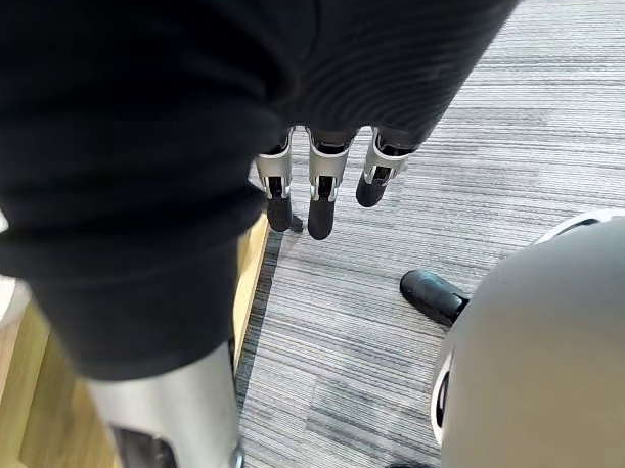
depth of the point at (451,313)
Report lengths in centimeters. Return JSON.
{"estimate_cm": 49.7}
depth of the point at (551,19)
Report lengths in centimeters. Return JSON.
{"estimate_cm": 56.2}
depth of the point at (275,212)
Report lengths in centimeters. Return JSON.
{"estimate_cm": 15.0}
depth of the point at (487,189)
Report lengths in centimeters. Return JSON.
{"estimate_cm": 54.4}
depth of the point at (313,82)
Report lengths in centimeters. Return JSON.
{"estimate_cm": 5.7}
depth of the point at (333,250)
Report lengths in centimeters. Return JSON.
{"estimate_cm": 61.2}
